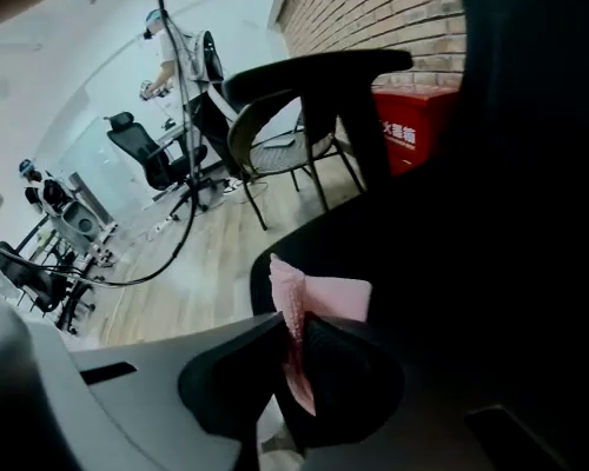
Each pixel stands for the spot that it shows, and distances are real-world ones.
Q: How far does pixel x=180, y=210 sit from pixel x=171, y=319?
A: Approx. 148.1 cm.
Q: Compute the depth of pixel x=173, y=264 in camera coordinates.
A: Approx. 117.3 cm.
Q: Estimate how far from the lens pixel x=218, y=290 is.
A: Approx. 87.5 cm.
